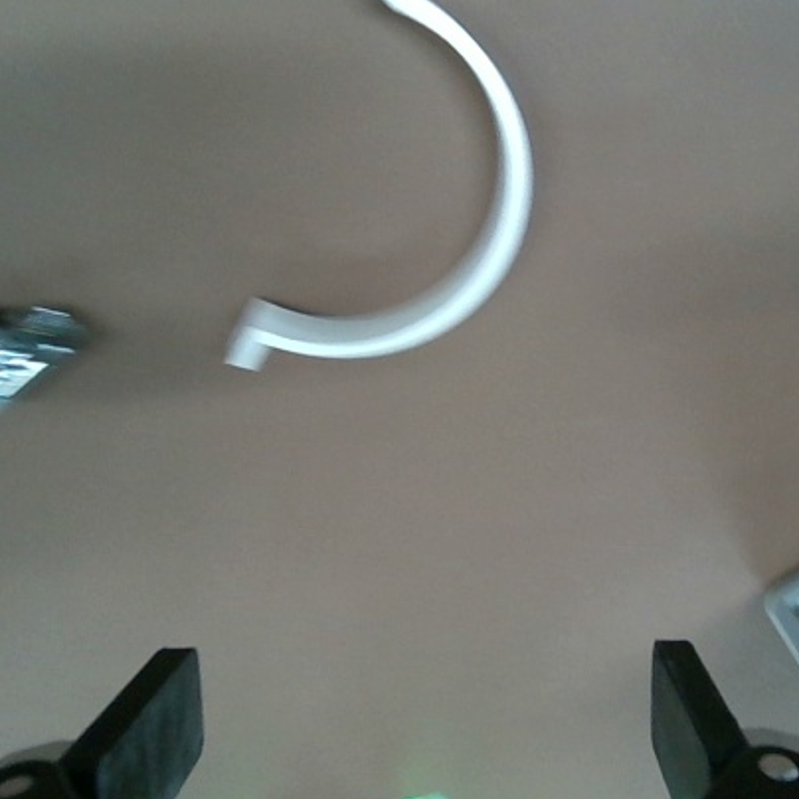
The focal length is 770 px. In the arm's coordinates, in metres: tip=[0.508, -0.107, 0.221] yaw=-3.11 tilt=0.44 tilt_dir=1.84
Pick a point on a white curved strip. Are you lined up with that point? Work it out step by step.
White curved strip: at (267, 325)
Going straight down, the gripper lands at: (400, 268)
Offset right in the image ≈ -0.062 m
Offset up in the image ≈ -0.017 m
Image right, in the arm's axes = (cos(yaw), sin(yaw)) = (cos(-3.11), sin(-3.11)) = (-1.000, -0.032)
Image up, in the arm's axes = (-sin(yaw), cos(yaw)) = (0.032, -1.000)
Move = offset right × image right + offset up × image up = -0.062 × (-1.000, -0.032) + (-0.017) × (0.032, -1.000) = (0.061, 0.019) m
New position = tip + move = (0.508, -0.107) + (0.061, 0.019) = (0.569, -0.088) m
Distance to move = √(0.061² + 0.019²) = 0.064 m
Lined up (within 0.02 m)? 0.064 ≥ 0.02, so no
